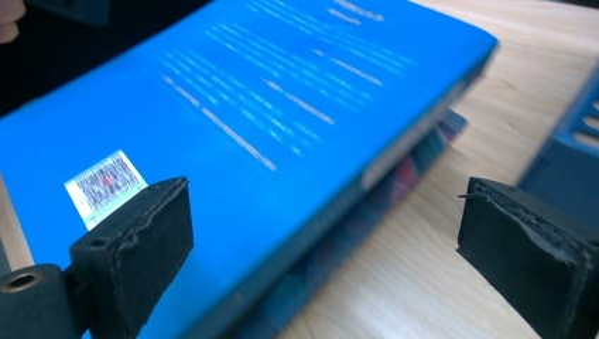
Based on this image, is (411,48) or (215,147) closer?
(215,147)

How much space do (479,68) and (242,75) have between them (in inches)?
5.25

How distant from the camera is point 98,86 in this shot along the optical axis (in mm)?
179

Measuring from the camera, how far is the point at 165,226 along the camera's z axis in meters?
0.074

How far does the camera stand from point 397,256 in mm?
201

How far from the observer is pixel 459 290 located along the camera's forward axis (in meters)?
0.183

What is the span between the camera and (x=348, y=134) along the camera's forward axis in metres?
0.139

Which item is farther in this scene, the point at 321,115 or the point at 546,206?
the point at 321,115

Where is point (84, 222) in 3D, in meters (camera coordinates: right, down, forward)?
(-0.088, 0.022, 0.125)

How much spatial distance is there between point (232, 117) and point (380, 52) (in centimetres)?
9.0

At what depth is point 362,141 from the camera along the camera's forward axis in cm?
13.7

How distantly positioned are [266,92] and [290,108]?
18 mm

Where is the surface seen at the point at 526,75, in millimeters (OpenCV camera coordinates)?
(223, -92, 298)

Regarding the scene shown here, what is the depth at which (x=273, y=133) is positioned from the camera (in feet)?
0.471

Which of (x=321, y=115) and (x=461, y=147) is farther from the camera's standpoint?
(x=461, y=147)

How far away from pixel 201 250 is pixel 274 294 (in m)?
0.063

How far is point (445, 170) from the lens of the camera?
23.9 centimetres

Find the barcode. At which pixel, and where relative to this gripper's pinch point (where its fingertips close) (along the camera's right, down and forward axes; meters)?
(105, 182), offset (-0.096, 0.000, 0.025)
